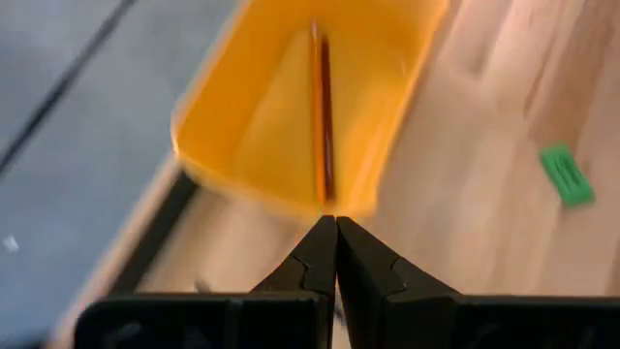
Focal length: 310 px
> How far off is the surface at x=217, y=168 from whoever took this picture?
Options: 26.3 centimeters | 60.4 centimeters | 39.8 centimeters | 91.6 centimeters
26.3 centimeters
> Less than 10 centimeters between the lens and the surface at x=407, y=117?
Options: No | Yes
No
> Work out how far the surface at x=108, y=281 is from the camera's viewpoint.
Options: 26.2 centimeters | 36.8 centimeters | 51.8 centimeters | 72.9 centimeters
26.2 centimeters
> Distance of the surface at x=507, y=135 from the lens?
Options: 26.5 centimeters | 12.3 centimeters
26.5 centimeters
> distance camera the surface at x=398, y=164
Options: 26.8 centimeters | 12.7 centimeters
26.8 centimeters
